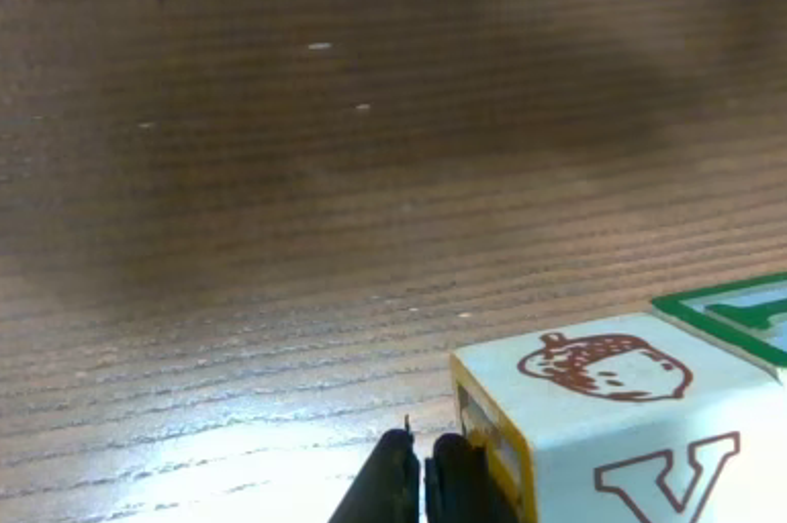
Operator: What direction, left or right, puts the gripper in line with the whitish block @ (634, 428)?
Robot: Confirmed: right.
